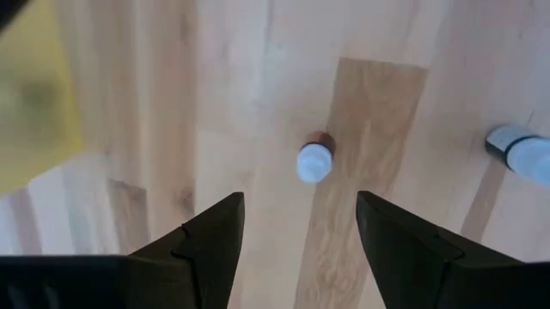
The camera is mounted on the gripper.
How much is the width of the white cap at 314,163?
About 1.8 cm, judging by the image.
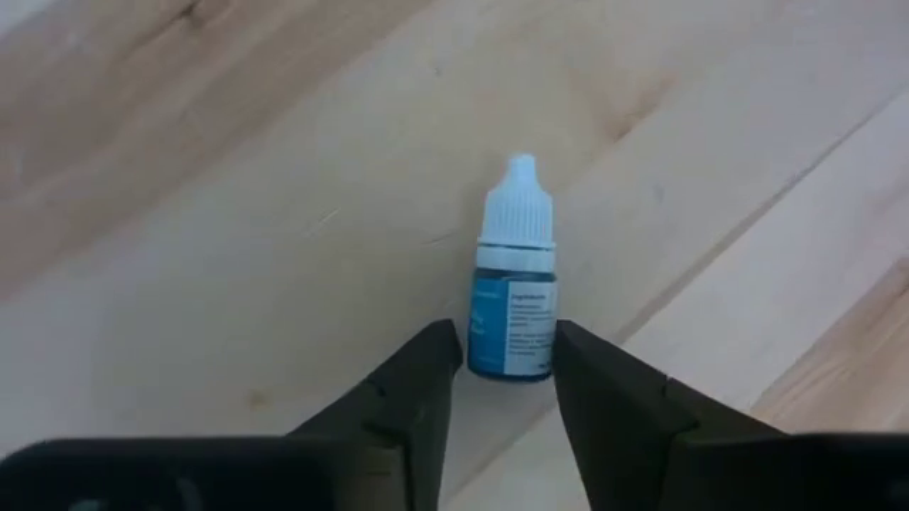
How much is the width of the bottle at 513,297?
About 1.7 cm, judging by the image.
